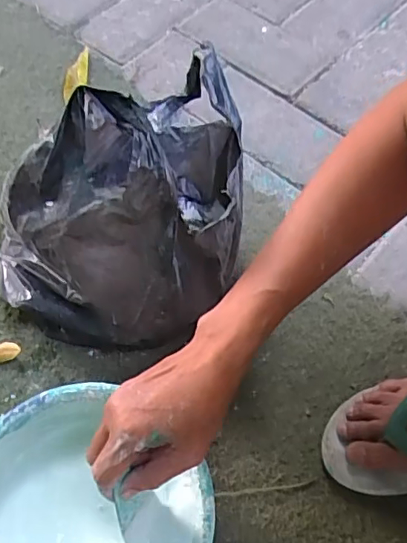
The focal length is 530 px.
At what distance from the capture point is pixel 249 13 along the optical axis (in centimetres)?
83.1

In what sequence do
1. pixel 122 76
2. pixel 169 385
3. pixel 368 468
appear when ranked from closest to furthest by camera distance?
pixel 169 385 < pixel 368 468 < pixel 122 76

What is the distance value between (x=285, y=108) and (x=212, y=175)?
21.9 centimetres

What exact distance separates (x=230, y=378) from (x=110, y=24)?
0.63m

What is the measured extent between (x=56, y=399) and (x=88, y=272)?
0.11m

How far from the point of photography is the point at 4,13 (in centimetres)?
80.1

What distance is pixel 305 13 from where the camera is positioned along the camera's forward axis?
0.83 meters

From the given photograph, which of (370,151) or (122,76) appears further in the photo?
(122,76)

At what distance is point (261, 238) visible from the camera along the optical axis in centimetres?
62.3

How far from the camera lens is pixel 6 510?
0.41 meters

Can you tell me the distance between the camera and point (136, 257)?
1.498 ft

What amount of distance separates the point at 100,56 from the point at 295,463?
0.58 metres

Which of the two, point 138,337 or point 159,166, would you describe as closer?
point 159,166

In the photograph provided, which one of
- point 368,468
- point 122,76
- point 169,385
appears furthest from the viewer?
point 122,76

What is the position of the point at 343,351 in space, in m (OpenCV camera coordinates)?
(0.144, 0.085, 0.554)

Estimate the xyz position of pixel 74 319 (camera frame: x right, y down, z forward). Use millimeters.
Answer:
(-124, 48, 505)

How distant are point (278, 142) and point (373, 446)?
0.39 m

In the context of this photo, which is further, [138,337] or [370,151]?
[138,337]

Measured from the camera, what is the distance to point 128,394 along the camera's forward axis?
34.9 cm

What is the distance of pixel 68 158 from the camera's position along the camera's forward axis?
0.43m

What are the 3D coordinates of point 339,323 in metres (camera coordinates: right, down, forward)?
(0.143, 0.057, 0.568)

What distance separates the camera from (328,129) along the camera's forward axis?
71.5 cm

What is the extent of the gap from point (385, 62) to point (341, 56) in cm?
6.1
